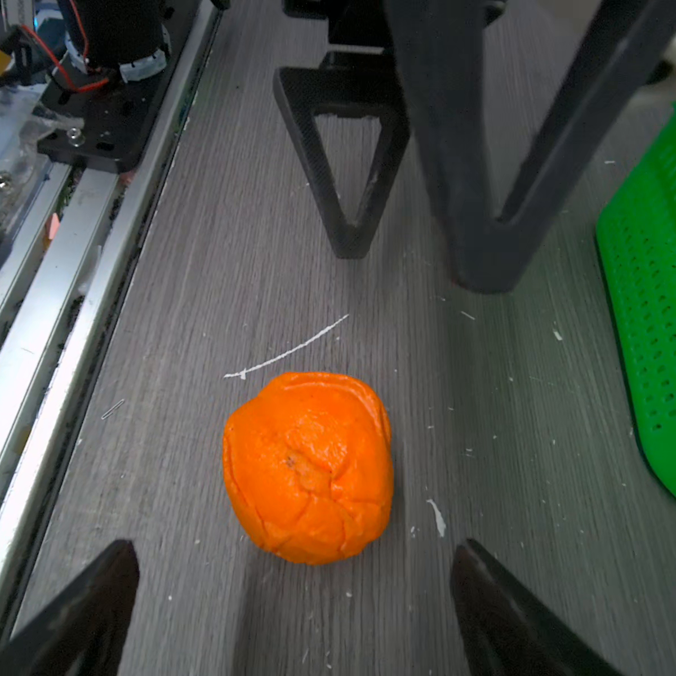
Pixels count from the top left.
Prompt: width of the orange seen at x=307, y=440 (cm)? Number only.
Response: 6.1

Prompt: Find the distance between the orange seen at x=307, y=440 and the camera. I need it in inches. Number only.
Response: 5.2

